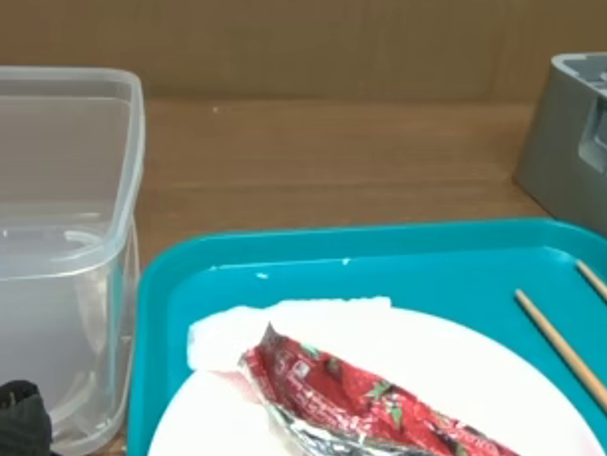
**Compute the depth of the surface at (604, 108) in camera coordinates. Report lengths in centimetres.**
about 43 centimetres

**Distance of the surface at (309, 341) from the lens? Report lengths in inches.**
about 12 inches

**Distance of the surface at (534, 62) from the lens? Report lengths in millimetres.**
about 636 millimetres

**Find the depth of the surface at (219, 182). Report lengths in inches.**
about 19 inches

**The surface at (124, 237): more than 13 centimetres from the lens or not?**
yes

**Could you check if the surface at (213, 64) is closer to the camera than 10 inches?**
no

